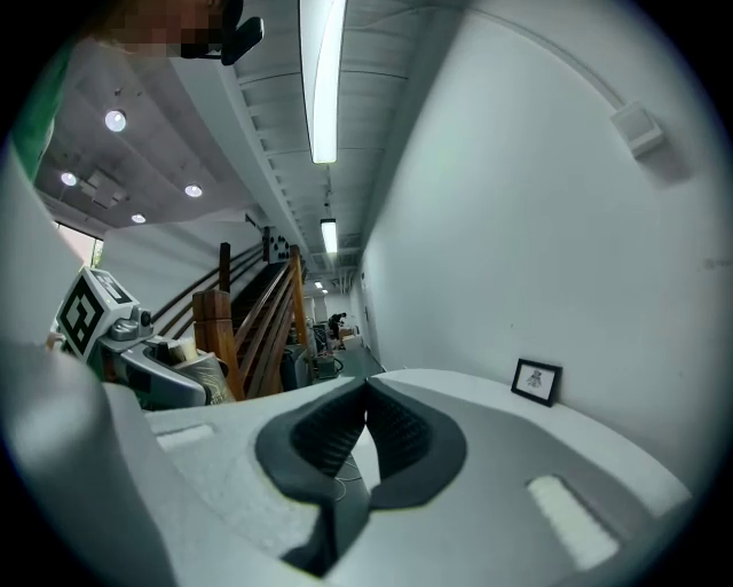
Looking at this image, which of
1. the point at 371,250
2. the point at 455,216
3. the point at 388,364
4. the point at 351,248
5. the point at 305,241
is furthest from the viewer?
the point at 351,248

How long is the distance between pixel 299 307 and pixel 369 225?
1788 mm

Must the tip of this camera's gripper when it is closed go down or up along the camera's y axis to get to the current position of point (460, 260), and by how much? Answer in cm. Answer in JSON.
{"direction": "up", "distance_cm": 19.6}

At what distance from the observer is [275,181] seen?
1560 millimetres

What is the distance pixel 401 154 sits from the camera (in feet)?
3.737

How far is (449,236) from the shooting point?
78.9 centimetres

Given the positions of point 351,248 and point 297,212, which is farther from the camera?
point 351,248

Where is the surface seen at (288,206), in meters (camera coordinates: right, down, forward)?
(-1.090, -1.159, 2.100)

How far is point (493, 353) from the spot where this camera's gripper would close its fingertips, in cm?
70.2

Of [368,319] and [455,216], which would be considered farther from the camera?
[368,319]

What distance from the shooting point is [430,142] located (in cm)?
76.2

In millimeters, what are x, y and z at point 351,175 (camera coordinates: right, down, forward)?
(-199, -1359, 1804)

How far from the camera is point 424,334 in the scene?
1.186 metres

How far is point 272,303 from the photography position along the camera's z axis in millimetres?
1740

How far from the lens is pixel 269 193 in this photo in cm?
151.3

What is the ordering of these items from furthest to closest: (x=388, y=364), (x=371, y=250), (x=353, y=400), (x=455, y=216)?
(x=371, y=250) → (x=388, y=364) → (x=455, y=216) → (x=353, y=400)

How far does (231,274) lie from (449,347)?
394.0 cm

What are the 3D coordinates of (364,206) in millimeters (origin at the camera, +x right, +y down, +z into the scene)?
(-50, -1313, 2515)

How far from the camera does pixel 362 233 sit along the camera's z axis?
3.279 meters

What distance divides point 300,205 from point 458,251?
7.397ft

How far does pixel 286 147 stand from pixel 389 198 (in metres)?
1.103

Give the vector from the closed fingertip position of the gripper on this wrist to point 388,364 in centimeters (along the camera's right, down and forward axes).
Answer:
(30.0, 96.3, 221.6)

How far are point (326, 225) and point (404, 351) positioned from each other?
1860mm

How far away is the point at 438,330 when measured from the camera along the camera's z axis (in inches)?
39.07

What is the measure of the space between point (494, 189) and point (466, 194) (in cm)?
15.3

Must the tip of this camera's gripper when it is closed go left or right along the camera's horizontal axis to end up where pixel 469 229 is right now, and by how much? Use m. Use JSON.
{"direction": "right", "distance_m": 0.434}

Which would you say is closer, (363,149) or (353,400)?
(353,400)
